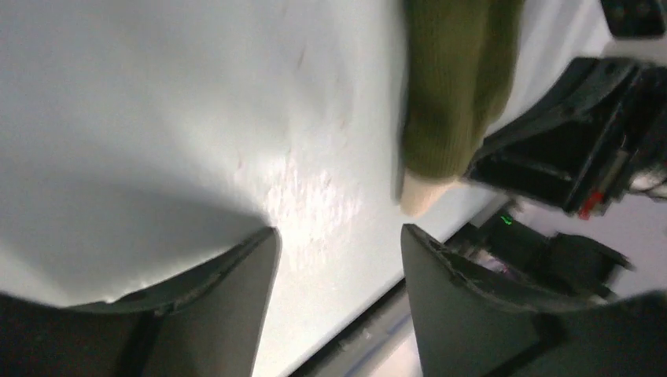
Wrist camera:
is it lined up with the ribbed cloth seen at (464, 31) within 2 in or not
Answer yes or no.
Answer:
No.
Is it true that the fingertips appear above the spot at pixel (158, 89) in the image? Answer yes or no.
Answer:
No.
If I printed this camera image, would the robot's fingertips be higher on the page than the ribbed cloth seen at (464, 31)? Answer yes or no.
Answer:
No.
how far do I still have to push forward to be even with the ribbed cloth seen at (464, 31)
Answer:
3 in.
